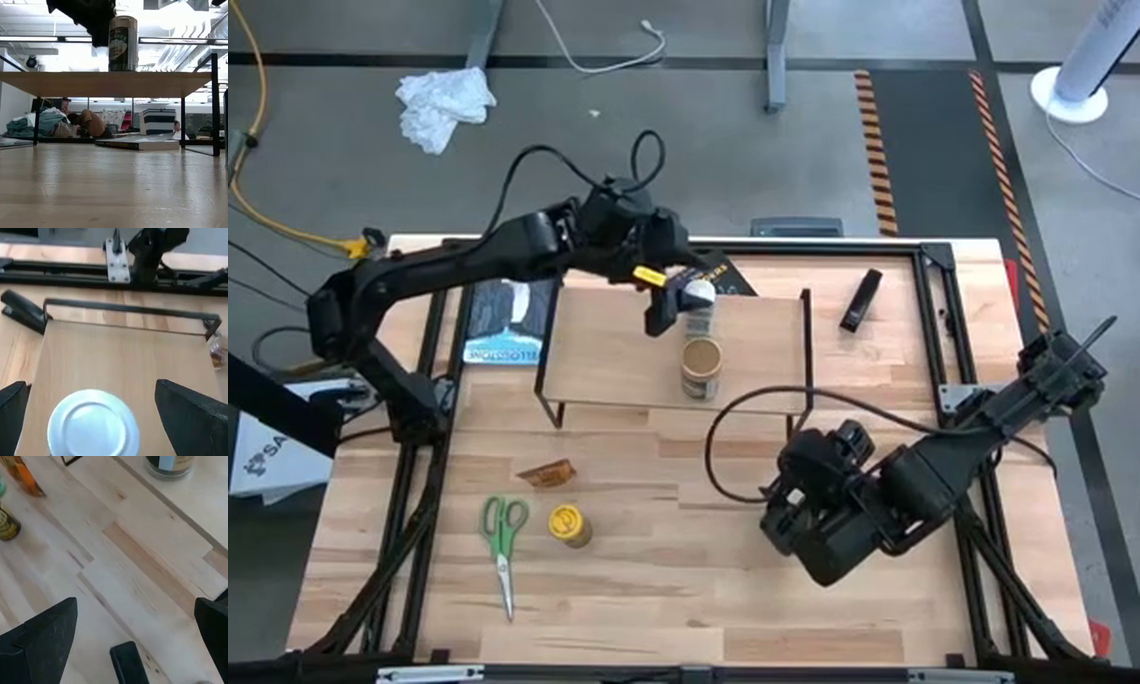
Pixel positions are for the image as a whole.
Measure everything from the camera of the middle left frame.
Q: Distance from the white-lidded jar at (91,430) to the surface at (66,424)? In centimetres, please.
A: Around 1.2 centimetres.
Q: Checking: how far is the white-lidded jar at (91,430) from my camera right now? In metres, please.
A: It's about 0.111 metres away.
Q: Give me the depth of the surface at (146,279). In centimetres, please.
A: About 57.0 centimetres.
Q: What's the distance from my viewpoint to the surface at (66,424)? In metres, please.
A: About 0.110 metres from the camera.
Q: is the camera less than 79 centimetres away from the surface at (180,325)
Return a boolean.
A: True
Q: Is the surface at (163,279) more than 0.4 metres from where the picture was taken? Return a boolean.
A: True
